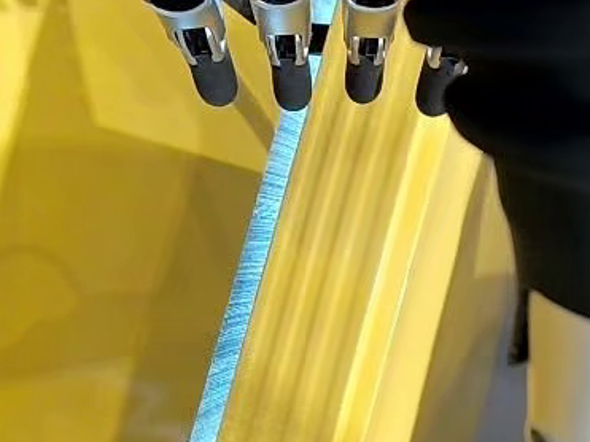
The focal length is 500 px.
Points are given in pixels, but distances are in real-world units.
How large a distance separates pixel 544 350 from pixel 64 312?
42.6 cm

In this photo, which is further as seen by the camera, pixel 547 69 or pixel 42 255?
pixel 42 255

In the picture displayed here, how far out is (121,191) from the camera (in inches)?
17.91

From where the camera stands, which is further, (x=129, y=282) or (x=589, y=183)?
(x=129, y=282)

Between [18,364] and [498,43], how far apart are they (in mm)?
435

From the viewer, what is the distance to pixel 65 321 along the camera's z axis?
42.9 cm

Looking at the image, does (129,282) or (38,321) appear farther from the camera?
(129,282)

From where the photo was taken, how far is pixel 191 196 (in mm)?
554

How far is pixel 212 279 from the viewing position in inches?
24.56

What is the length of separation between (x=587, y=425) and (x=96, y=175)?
420 millimetres

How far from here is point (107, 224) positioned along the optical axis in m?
0.45

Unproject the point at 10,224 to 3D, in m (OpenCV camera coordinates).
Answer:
(-0.203, 0.002, 0.366)

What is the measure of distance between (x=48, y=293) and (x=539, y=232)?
41.8 centimetres

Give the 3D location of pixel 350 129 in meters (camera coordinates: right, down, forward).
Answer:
(0.016, -0.026, 0.137)

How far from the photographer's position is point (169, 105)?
491mm

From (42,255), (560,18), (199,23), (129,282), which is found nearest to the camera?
(560,18)

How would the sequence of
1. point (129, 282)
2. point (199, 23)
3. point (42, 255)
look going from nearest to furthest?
point (199, 23) < point (42, 255) < point (129, 282)

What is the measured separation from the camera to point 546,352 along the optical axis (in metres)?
0.07

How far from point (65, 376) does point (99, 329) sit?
0.05m

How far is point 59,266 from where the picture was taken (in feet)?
1.35

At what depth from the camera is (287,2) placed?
123 mm

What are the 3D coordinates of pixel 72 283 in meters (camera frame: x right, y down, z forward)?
(-0.185, 0.052, 0.426)

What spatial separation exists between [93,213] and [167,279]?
135mm
